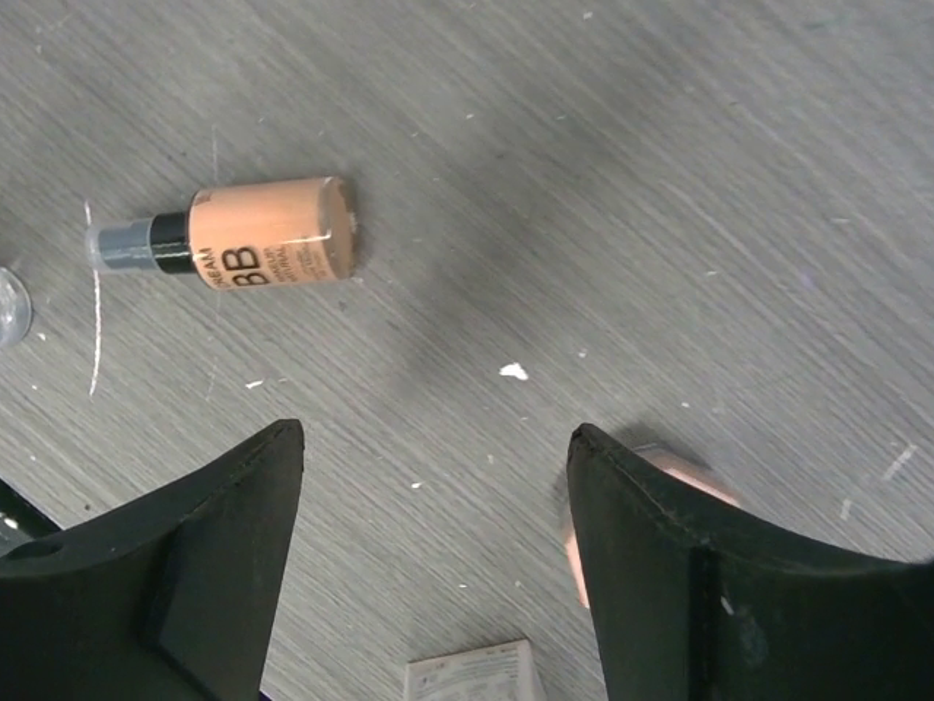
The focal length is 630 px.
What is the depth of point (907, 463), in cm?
24.3
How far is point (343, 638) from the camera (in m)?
0.28
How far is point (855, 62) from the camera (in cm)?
21.6
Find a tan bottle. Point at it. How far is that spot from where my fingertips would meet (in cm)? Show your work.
Where the fingertips would meet: at (430, 435), depth ~ 14.9 cm
Tan bottle: at (259, 234), depth ~ 21.1 cm
Ahead = object depth - fingertip depth = 21.1 - 14.9 = 6.2 cm
Right of the fingertips ~ -5.9 cm
Down from the fingertips ~ -6.0 cm
Total distance = sqrt(ahead**2 + right**2 + down**2) = sqrt(6.2**2 + (-5.9)**2 + (-6.0)**2) = 10.5 cm
